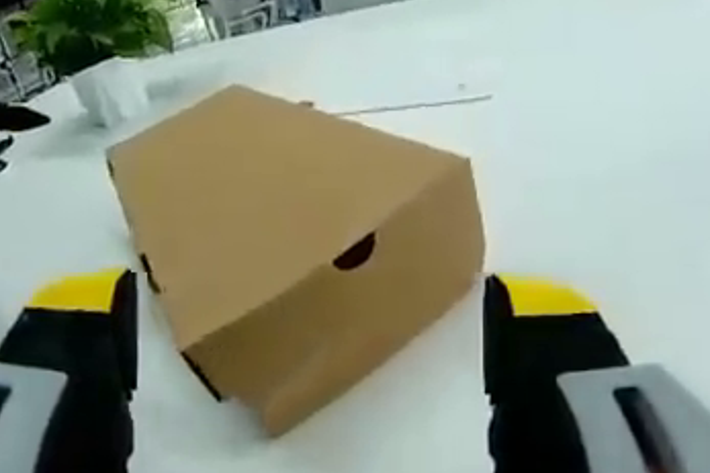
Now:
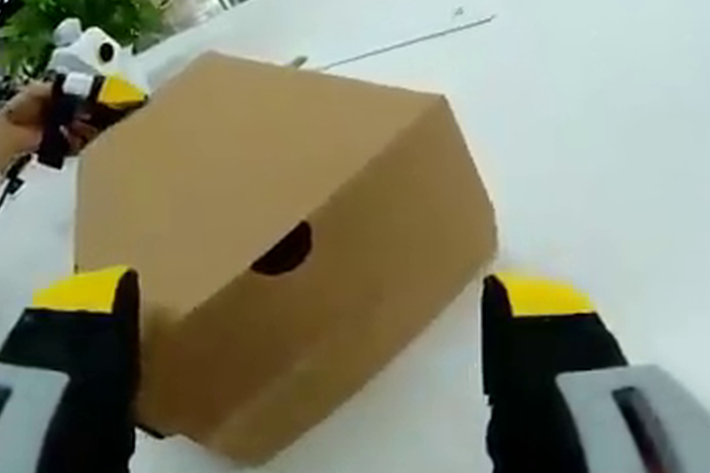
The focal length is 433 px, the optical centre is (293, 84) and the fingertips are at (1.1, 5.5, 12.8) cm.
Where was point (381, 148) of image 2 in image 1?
[411, 196]
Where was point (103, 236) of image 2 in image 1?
[152, 232]
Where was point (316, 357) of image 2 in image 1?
[331, 352]
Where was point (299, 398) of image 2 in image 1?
[314, 385]
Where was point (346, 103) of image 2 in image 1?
[376, 151]
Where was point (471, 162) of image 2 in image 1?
[479, 217]
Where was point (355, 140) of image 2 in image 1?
[384, 186]
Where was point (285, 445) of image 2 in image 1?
[298, 422]
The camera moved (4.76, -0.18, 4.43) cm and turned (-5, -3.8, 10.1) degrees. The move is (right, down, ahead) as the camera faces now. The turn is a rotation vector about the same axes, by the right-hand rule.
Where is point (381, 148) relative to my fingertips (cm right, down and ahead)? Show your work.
Same point in image 1: (411, 196)
Lens distortion: too large to triangulate
Depth ≈ 13.6 cm
Right of the camera = (x − centre x) × depth ÷ focal length = (381 − 293) × 13.6 ÷ 433 = 2.8 cm
Down from the camera = (y − centre y) × depth ÷ focal length = (148 − 84) × 13.6 ÷ 433 = 2.0 cm
From the fingertips = (right, down, depth) − fingertips = (2.8, 2.0, 13.6) − (1.1, 5.5, 12.8) = (1.7, -3.5, 0.8) cm
Between the fingers? no
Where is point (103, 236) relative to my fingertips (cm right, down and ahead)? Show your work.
Same point in image 1: (152, 232)
Lens distortion: too large to triangulate
Depth ≈ 17.8 cm
Right of the camera ≈ -8.9 cm
Down from the camera ≈ 7.1 cm
From the fingertips = (right, down, depth) − fingertips = (-8.9, 7.1, 17.8) − (1.1, 5.5, 12.8) = (-10.0, 1.6, 5.0) cm
Between the fingers? no
